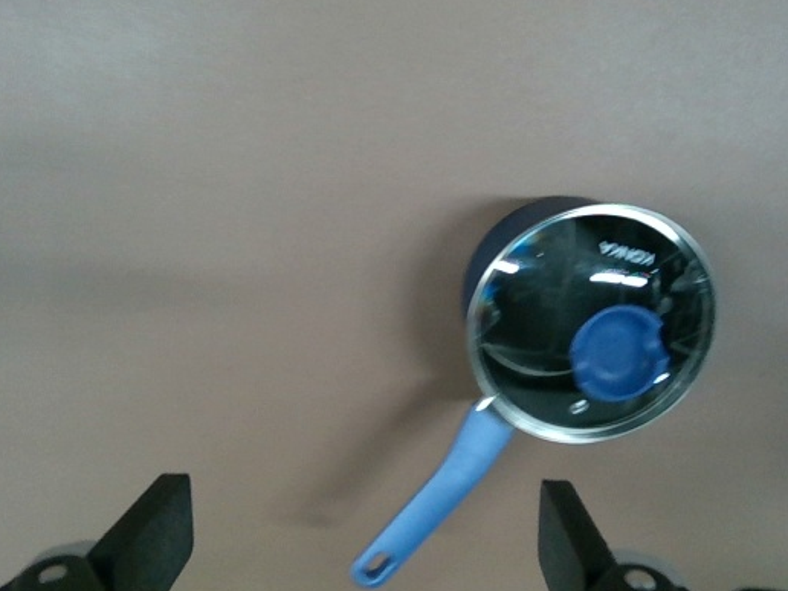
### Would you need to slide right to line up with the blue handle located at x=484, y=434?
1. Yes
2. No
1

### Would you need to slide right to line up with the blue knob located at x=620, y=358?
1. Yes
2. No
1

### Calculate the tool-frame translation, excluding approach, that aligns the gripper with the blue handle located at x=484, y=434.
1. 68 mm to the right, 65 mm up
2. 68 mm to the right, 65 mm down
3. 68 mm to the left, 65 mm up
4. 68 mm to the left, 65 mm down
2

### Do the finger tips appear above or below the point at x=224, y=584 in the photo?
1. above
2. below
1

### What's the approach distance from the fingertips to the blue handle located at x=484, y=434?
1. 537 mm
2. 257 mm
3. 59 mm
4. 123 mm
2

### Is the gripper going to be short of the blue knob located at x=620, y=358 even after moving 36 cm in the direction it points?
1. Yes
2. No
2

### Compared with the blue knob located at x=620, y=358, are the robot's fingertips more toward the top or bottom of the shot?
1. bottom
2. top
1

